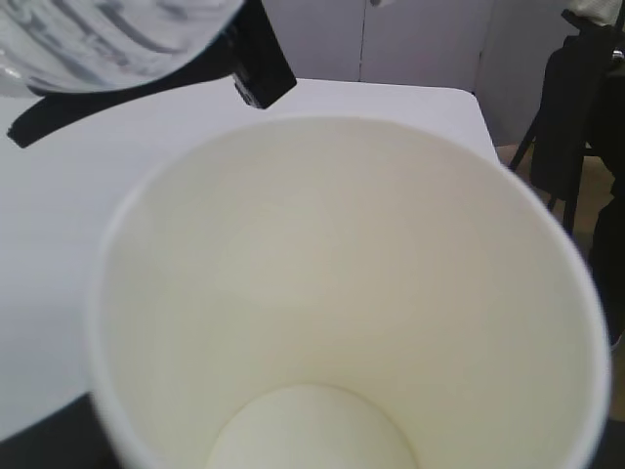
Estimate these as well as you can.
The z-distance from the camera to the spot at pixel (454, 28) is 1.55m.
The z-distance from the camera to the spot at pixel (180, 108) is 0.51m.
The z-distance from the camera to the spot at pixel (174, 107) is 0.51m.
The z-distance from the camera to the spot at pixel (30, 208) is 0.36m.
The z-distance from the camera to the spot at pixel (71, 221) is 0.35m.
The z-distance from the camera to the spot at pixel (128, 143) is 0.45m.
